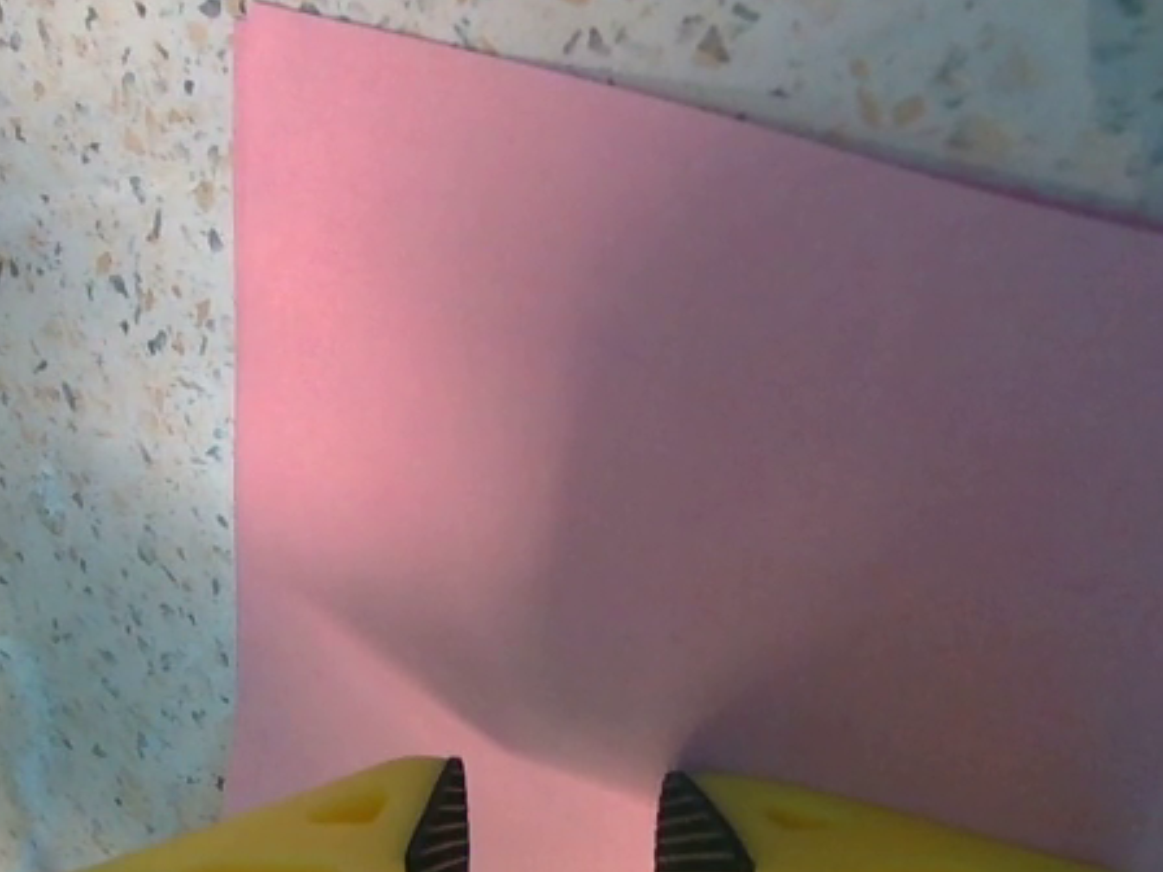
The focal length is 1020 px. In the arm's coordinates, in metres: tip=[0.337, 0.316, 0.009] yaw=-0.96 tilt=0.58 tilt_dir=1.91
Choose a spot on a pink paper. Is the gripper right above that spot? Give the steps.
Pink paper: pixel (678, 437)
Spot straight below the gripper: (600, 783)
Error right in the image ~ 0.008 m
Error up in the image ~ 0.036 m
Image right, in the arm's axes = (cos(yaw), sin(yaw)) = (cos(-0.96), sin(-0.96)) = (0.574, -0.819)
Image up, in the arm's axes = (-sin(yaw), cos(yaw)) = (0.819, 0.574)
Move = error right * image right + error up * image up = 0.008 * (0.574, -0.819) + 0.036 * (0.819, 0.574) = (0.034, 0.014) m
Target = tip + move = (0.337, 0.316) + (0.034, 0.014) = (0.371, 0.330) m
Distance to move = sqrt(0.034**2 + 0.014**2) = 0.037 m
Lined up (within 0.02 m)? 0.037 >= 0.02, so no
